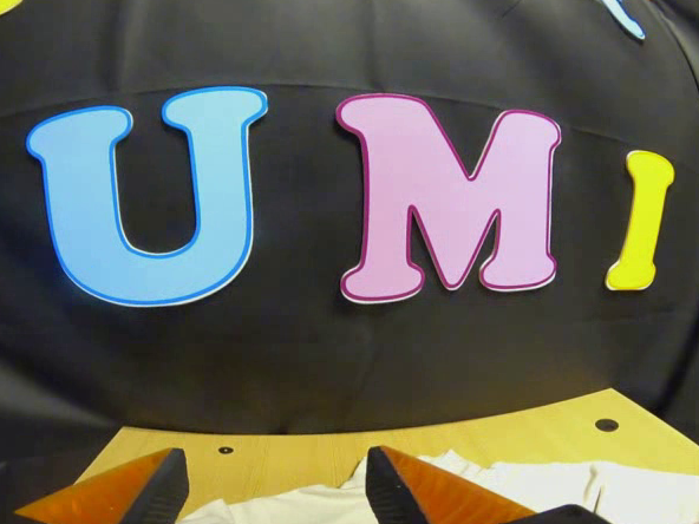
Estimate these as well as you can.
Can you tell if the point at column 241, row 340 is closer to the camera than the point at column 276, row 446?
yes

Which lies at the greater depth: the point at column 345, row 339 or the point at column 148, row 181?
point at column 345, row 339

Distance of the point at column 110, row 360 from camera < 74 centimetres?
yes

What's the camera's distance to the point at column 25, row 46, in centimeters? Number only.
31.0

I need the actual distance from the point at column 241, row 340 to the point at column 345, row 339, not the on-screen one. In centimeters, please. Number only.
15.3

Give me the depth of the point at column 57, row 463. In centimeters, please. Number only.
49.6

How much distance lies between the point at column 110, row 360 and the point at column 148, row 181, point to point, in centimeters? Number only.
34.2

